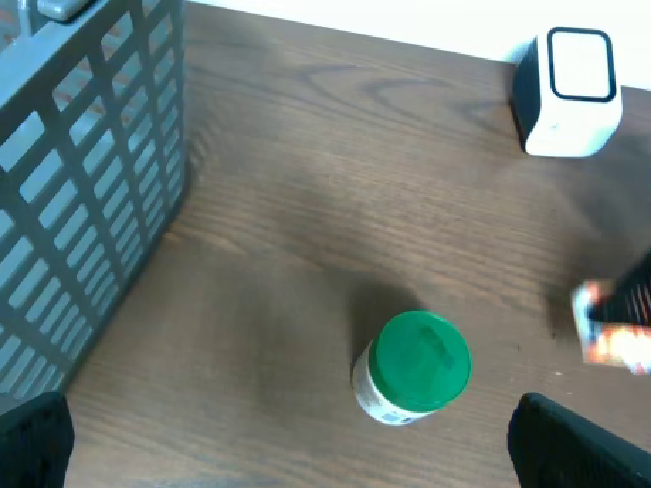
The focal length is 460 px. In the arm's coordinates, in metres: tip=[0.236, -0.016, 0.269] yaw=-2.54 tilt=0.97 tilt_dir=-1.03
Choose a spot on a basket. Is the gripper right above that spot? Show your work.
Basket: pixel (7, 213)
Spot straight below the gripper: (250, 485)
Error right in the picture ≈ -0.110 m
Error up in the picture ≈ 0.090 m
Picture right, in the arm's axes = (cos(yaw), sin(yaw)) = (cos(-2.54), sin(-2.54)) = (-0.824, -0.566)
Picture up, in the arm's axes = (-sin(yaw), cos(yaw)) = (0.566, -0.824)
Move = error right × picture right + error up × picture up = -0.110 × (-0.824, -0.566) + 0.090 × (0.566, -0.824) = (0.142, -0.012) m
Goal = tip + move = (0.236, -0.016) + (0.142, -0.012) = (0.378, -0.028) m
Length of the move = √(0.142² + (-0.012)²) = 0.143 m
Lined up (within 0.02 m)? 0.143 ≥ 0.02, so no
